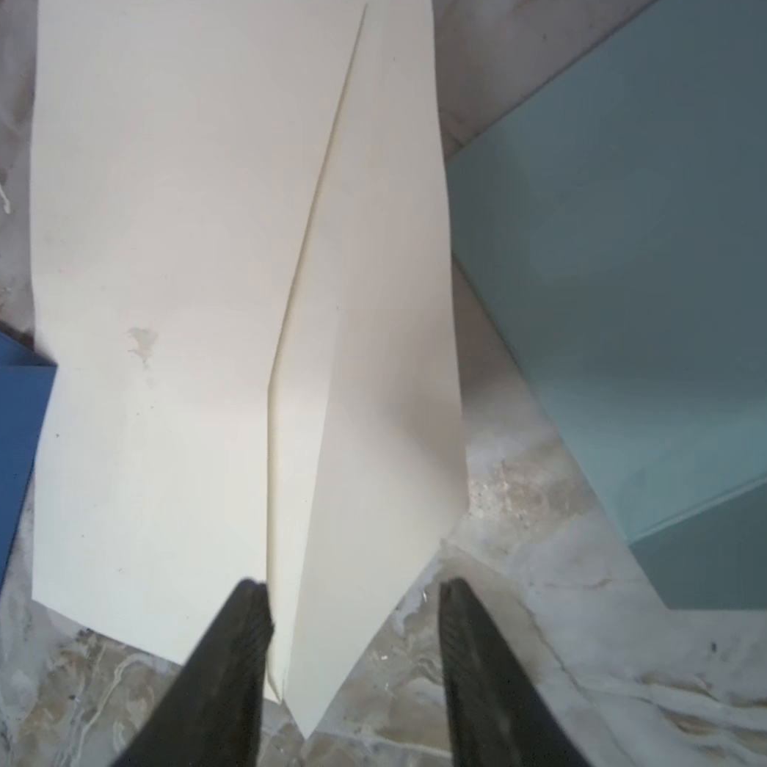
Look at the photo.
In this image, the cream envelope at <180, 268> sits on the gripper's left.
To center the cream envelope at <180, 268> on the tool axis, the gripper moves 2.2 in left and 1.3 in up.
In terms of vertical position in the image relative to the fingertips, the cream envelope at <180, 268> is further up.
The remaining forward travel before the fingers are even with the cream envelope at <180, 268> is 3.3 in.
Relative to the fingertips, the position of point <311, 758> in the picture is lower.
